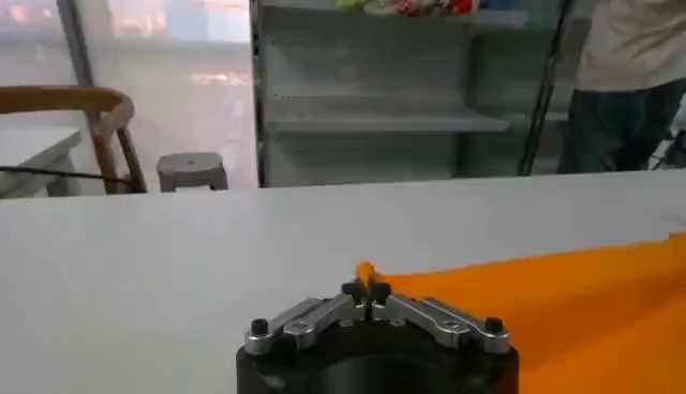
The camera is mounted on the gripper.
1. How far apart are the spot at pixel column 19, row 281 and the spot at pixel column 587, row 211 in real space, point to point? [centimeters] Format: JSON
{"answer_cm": 61.5}
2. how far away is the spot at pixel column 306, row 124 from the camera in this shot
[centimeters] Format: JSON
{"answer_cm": 115.8}
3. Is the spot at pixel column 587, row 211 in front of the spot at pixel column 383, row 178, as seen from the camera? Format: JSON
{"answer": true}
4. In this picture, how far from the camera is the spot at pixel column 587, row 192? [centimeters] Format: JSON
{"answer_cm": 52.6}
